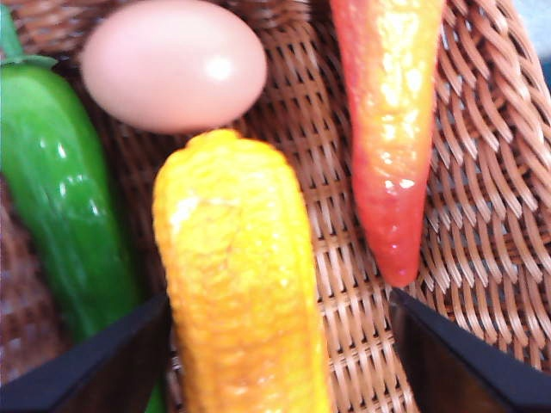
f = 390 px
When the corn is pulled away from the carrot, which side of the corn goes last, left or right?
right

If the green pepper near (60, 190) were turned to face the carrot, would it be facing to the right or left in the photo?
right

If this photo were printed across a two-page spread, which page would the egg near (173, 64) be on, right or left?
left

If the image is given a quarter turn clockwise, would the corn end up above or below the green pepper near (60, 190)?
below

